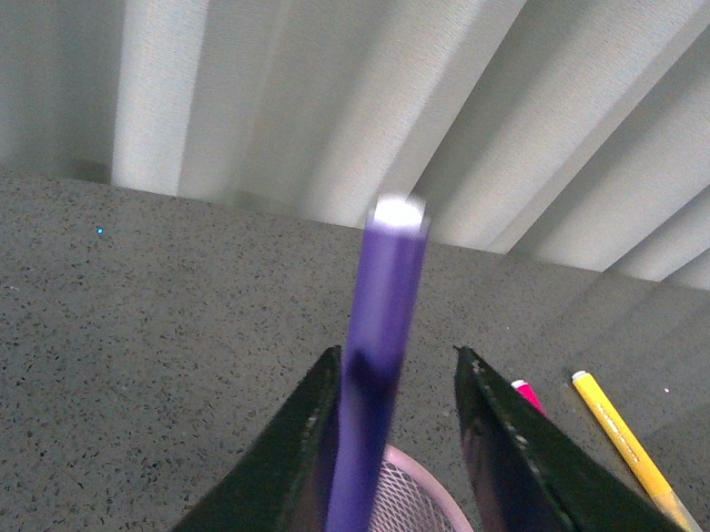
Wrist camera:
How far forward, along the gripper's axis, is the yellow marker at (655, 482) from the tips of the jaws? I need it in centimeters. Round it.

approx. 13cm

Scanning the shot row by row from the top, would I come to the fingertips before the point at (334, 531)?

yes

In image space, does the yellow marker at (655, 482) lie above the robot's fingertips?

no

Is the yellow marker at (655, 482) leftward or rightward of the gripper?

right

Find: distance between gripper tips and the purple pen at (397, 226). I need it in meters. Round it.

approx. 0.03m

